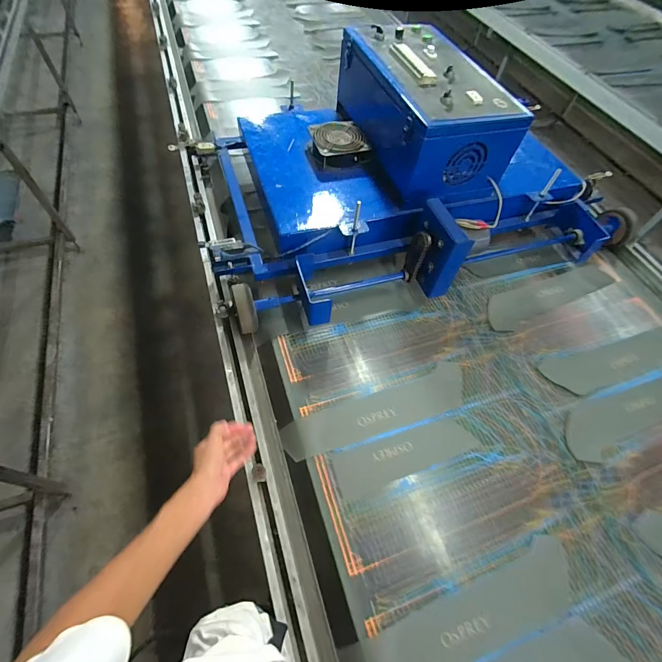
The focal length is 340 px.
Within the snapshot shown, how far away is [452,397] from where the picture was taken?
809 millimetres

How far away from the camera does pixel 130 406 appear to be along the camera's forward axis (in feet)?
5.103

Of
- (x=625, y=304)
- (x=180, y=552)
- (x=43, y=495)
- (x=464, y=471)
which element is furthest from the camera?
(x=43, y=495)

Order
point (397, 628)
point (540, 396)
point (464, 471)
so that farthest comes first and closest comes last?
1. point (540, 396)
2. point (464, 471)
3. point (397, 628)

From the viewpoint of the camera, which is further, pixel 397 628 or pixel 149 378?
pixel 149 378

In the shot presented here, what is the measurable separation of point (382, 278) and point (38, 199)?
1.994 meters

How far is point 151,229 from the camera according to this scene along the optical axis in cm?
206.8

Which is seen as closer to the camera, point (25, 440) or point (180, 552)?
point (180, 552)

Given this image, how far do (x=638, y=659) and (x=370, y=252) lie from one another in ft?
3.136

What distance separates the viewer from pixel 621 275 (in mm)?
1054

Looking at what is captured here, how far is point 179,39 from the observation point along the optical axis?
183.4cm

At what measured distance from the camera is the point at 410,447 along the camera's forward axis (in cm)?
73.7

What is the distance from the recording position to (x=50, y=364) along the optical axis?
1439 mm

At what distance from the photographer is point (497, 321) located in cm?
93.4

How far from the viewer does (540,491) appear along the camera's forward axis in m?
0.714

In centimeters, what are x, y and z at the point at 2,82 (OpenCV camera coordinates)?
(-143.1, -108.3, 149.0)

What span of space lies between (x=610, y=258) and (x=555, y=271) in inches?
7.82

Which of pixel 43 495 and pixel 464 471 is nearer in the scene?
pixel 464 471

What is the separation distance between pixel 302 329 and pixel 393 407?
0.294 metres

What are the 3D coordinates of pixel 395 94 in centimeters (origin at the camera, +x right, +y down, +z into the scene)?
(15.2, -55.6, 80.2)

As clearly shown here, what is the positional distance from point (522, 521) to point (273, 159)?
106.8cm

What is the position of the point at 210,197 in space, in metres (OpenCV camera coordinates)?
(-0.387, -0.430, 1.099)

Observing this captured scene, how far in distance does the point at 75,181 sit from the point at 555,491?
2974 millimetres
